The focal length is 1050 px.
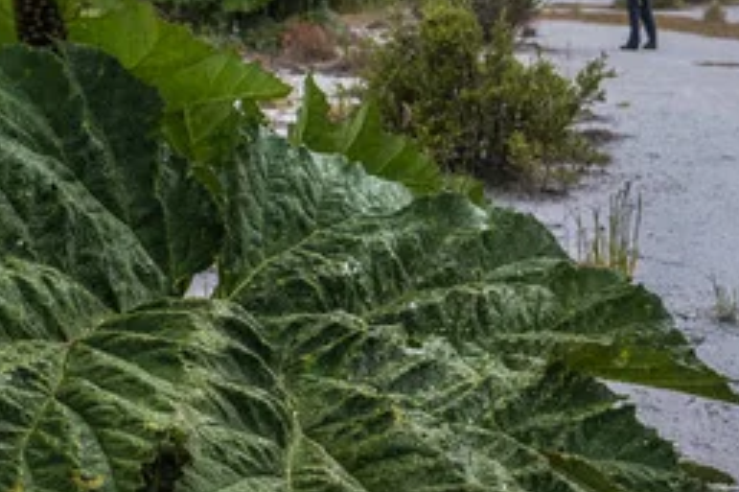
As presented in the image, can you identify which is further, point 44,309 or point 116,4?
point 116,4

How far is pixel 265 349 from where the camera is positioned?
138cm

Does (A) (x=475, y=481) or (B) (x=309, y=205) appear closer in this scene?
(A) (x=475, y=481)

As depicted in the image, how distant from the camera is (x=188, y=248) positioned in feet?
4.99

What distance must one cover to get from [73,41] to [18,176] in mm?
369

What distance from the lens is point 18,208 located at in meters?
1.40

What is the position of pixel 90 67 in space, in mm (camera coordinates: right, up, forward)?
(-408, 259, 1541)

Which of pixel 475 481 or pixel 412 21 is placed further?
pixel 412 21

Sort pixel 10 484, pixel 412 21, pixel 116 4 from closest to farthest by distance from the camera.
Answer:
pixel 10 484, pixel 116 4, pixel 412 21

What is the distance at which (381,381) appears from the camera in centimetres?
137

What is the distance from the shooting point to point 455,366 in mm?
1394

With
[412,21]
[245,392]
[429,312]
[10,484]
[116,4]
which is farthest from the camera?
[412,21]

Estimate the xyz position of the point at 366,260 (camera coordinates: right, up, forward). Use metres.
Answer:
(0.00, -0.02, 1.54)

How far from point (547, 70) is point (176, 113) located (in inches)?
166

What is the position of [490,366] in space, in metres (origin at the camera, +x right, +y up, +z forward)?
(0.16, -0.17, 1.42)

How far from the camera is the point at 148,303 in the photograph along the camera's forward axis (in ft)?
4.53

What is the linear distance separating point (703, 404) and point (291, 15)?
10.8 m

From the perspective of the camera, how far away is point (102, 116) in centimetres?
153

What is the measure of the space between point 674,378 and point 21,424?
89cm

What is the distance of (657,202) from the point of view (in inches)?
210

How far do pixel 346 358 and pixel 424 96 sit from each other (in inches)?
178

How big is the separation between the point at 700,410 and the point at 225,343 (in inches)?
74.1

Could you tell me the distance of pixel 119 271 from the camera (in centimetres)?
141
